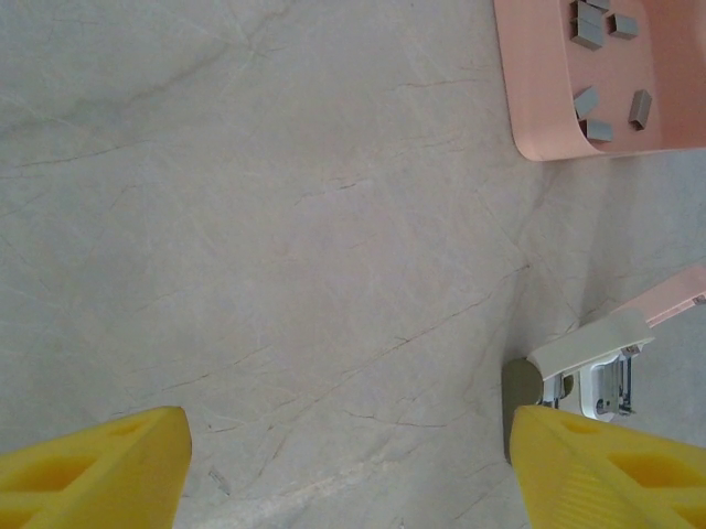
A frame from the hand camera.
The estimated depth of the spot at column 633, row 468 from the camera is 0.07 m.
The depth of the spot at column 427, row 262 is 0.22 m.
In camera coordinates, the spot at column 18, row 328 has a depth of 0.14 m.
